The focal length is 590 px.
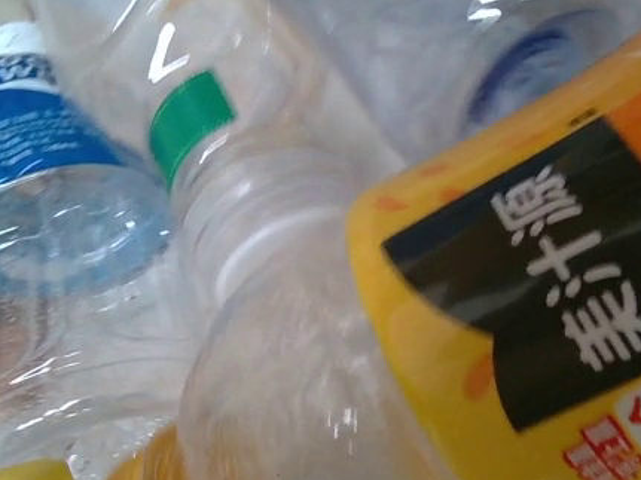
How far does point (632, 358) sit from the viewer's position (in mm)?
60

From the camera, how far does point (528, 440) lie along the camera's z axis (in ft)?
0.21

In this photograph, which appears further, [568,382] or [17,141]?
[17,141]

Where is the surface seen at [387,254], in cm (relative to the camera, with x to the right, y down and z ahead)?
(0.9, 0.2, 7.8)

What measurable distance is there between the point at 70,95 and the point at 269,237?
0.09m

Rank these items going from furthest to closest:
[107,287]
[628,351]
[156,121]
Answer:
[107,287] > [156,121] > [628,351]

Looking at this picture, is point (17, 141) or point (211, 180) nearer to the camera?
point (211, 180)

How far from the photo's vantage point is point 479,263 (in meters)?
0.07

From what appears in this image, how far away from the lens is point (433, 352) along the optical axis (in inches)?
2.78

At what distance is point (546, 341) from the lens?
0.211 ft

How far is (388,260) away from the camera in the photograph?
77 mm

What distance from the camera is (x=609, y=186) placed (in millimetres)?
64

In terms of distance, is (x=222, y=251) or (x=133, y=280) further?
(x=133, y=280)

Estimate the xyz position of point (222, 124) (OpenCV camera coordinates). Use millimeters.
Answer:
(-21, -24, 127)

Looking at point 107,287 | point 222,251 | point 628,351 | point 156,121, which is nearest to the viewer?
point 628,351

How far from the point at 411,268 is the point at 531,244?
15 mm

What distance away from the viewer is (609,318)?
61 mm

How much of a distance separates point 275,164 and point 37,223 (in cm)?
7.4

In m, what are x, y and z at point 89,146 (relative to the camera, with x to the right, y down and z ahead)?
(-0.061, -0.025, 0.160)

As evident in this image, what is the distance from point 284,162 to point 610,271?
0.07 meters

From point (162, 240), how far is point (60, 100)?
0.157 ft

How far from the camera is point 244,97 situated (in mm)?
129

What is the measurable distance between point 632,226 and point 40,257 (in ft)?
0.47
